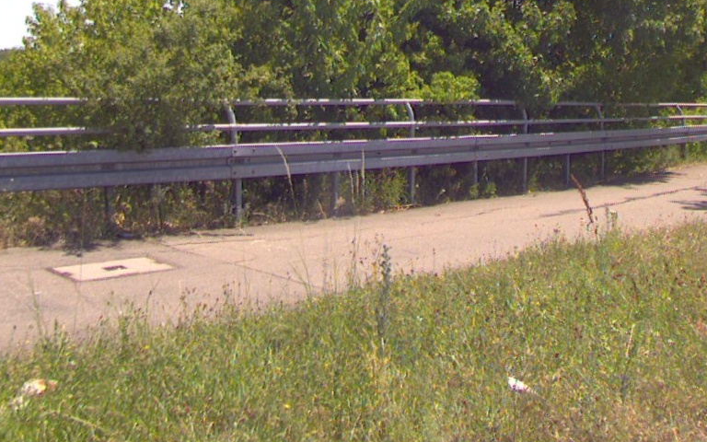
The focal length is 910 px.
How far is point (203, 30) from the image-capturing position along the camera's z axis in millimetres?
8742

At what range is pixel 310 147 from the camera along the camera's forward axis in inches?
363

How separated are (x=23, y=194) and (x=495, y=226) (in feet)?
14.4

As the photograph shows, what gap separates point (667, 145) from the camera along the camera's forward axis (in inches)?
690

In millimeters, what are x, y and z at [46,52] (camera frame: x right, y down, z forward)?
(-3140, -1642, 9114)

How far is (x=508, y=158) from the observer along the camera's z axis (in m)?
12.3

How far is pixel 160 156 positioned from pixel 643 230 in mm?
4226

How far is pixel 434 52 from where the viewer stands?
1175 centimetres

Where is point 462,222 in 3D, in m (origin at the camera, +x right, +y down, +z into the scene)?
(1.05, 0.00, 9.01)

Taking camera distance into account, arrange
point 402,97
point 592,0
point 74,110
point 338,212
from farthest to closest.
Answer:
point 592,0 → point 402,97 → point 338,212 → point 74,110

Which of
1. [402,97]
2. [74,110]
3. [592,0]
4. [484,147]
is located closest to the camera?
[74,110]

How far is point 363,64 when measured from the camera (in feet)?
32.9

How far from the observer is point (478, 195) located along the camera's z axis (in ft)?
38.4

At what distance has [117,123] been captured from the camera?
25.8ft

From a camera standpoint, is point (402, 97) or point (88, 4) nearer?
point (88, 4)

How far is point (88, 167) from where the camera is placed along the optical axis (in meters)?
7.74

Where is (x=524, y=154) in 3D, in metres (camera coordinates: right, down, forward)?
(2.36, -0.90, 12.76)

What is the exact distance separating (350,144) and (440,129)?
2244mm

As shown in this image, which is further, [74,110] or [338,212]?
[338,212]

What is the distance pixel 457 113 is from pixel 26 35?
5.25m

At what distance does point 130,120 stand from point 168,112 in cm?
37

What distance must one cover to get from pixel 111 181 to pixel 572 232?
4130mm

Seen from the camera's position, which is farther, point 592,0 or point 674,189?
point 592,0
